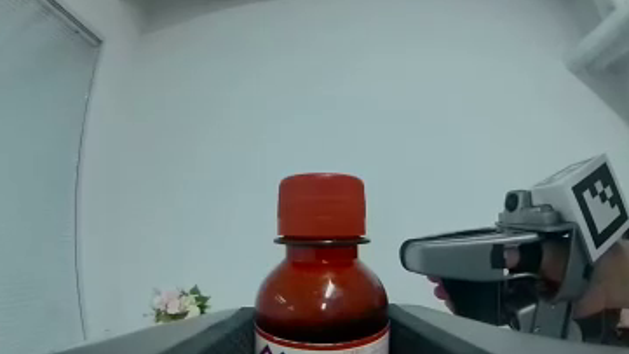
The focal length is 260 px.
Measured from the camera, the red cap at (323, 201) is 0.085 m away.
The red cap at (323, 201) is roughly 0.030 m across.
